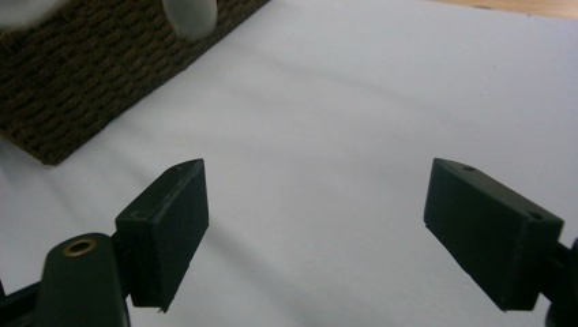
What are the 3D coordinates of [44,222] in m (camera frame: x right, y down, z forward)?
(-0.232, 0.057, 0.280)

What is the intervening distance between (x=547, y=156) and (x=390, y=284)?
5.76 inches

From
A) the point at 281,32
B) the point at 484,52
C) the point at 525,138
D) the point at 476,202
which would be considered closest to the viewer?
the point at 476,202

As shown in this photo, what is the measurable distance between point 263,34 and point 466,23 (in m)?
0.23

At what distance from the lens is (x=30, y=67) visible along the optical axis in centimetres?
27.3

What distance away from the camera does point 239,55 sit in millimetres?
369

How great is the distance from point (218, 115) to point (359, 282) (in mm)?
213

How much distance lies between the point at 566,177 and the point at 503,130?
5.1 centimetres

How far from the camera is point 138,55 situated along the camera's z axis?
333 mm

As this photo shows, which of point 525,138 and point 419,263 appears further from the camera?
point 525,138

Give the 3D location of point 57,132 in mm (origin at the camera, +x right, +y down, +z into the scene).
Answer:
(-243, -32, 309)

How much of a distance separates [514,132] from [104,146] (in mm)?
389

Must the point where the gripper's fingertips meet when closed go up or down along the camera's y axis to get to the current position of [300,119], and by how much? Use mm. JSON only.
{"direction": "up", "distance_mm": 48}

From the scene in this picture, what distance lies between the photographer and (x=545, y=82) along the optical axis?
245 millimetres

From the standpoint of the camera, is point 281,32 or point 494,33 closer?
point 494,33

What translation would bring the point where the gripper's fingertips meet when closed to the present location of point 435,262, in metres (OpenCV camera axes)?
(0.084, 0.056, 0.073)

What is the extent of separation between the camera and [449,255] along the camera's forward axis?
7.31 inches

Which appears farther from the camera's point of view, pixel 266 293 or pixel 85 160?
pixel 85 160

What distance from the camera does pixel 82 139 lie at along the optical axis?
329 millimetres

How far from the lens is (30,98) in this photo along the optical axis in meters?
0.28

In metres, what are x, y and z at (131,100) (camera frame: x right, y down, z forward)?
(-0.185, -0.075, 0.348)

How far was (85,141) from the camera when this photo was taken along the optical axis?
0.33m

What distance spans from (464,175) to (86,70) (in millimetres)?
354

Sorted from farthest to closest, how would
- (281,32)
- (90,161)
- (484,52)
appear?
(281,32) → (90,161) → (484,52)

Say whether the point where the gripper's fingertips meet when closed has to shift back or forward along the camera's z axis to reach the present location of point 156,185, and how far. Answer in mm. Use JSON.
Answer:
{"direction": "back", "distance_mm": 31}

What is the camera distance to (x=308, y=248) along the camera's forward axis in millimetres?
209

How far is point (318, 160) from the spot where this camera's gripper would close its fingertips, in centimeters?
13.9
